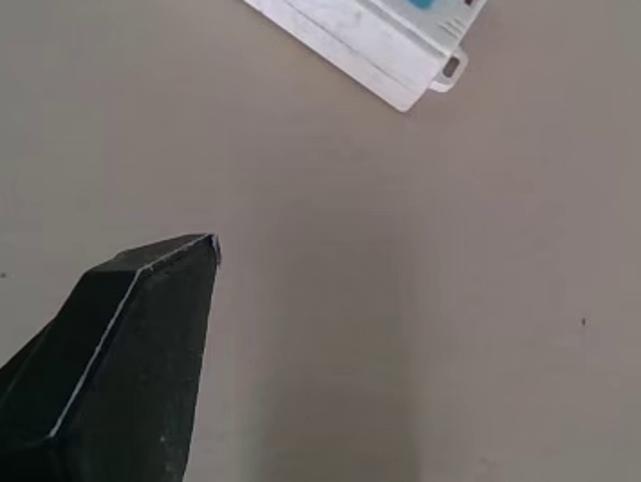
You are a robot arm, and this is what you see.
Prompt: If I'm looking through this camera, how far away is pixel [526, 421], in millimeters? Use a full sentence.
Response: The z-distance from the camera to pixel [526, 421] is 234 millimeters.

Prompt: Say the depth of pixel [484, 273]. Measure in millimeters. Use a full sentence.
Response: In camera coordinates, pixel [484, 273] has a depth of 250 millimeters.

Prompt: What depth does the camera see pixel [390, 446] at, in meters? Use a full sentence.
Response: In camera coordinates, pixel [390, 446] has a depth of 0.217 meters.

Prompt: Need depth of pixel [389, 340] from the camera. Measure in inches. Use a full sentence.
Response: Pixel [389, 340] sits 9.0 inches from the camera.

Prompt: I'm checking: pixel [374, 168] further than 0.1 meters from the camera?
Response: yes

